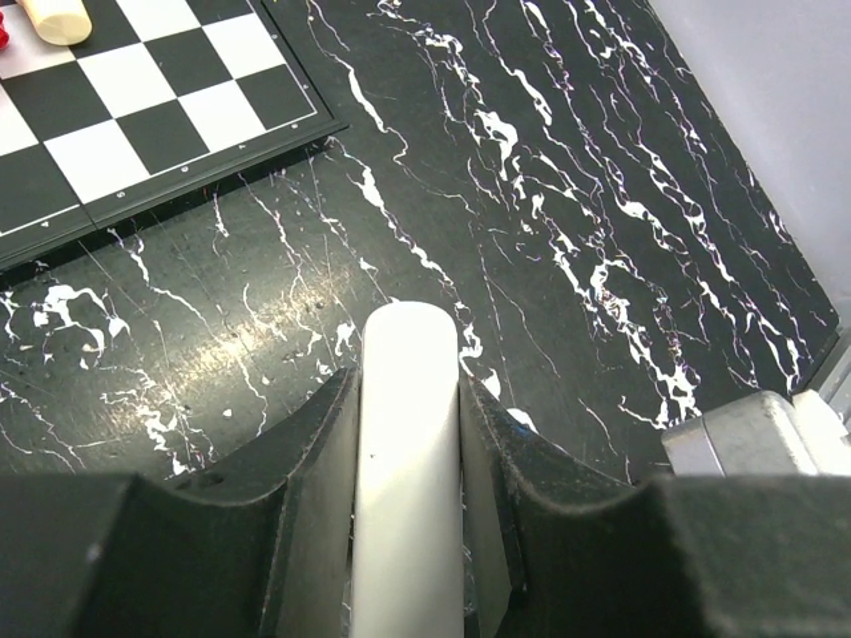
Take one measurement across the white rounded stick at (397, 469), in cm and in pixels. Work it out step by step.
Physical size ≈ 2.6 cm
Edge pixels: (358, 469), (459, 469)
Size in the image = 459 − 358 = 101 px
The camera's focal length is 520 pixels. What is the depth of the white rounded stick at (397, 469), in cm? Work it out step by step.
Distance = focal length × physical size ÷ size in the image = 520 × 2.6 ÷ 101 = 13.4 cm
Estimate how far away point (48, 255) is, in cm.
26.8
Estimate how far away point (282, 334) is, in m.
0.309
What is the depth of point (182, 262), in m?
0.294
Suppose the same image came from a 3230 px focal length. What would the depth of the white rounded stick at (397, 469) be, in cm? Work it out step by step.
Distance = focal length × physical size ÷ size in the image = 3230 × 2.6 ÷ 101 = 83.1 cm
